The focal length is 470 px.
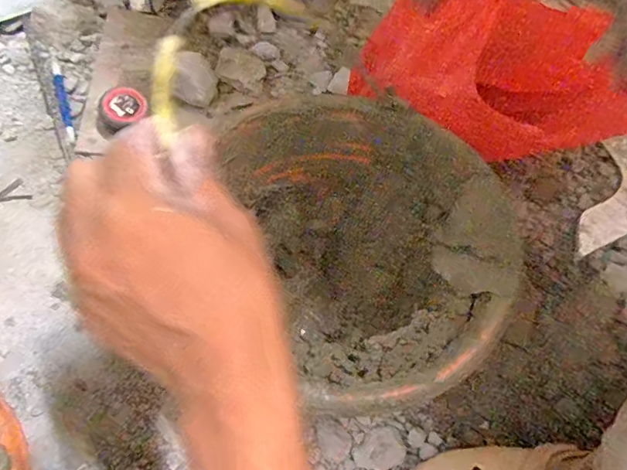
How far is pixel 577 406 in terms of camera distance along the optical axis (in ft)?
1.622

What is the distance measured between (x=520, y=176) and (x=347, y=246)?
10.00 inches

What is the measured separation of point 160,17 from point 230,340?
0.647 m

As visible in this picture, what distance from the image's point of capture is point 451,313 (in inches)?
13.72

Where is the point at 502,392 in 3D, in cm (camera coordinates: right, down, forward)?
(20.0, 16.6, 50.2)

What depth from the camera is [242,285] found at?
195mm

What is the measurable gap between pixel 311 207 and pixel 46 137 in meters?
0.344

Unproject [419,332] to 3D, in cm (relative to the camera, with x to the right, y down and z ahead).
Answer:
(7.6, 6.9, 33.9)

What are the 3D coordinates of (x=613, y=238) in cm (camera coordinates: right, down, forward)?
(34.3, 0.4, 54.3)

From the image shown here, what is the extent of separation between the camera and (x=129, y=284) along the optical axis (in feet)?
0.603

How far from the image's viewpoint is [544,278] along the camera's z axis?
0.558 meters

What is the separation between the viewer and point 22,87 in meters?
0.605

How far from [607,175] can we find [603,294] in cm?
14.6

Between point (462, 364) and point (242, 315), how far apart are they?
185 mm

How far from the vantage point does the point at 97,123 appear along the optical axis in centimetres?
57.9

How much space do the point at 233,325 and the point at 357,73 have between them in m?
0.522

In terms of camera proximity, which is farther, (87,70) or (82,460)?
(87,70)

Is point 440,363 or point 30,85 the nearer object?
point 440,363

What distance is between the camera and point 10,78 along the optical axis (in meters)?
0.607

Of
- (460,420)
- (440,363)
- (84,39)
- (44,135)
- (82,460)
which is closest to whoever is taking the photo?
(440,363)

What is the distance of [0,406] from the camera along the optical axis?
0.261 metres

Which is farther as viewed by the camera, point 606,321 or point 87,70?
point 87,70

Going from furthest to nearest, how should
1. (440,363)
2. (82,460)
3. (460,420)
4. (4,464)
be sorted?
(460,420) > (82,460) > (440,363) > (4,464)
